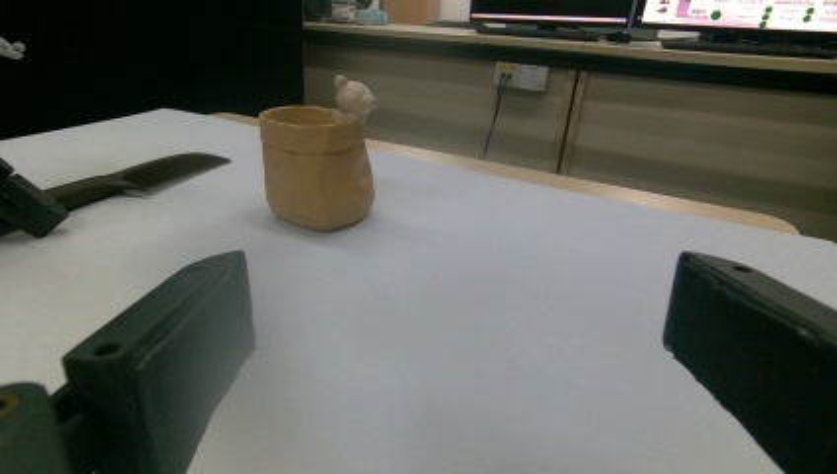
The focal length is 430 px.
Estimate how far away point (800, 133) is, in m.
1.153
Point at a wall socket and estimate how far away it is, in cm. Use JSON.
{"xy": [528, 76], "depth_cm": 134.7}
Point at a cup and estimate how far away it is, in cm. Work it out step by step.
Position in the image: (318, 170)
Opposite edges: (266, 172), (368, 163)
Size in the image = √((368 - 266)² + (172 - 163)²) = 102 px
Real size ≈ 7.4 cm
Distance from the camera = focal length · real size / size in the image = 430 · 7.4 / 102 = 31.2 cm
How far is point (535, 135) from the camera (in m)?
1.444
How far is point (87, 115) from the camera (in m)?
0.935
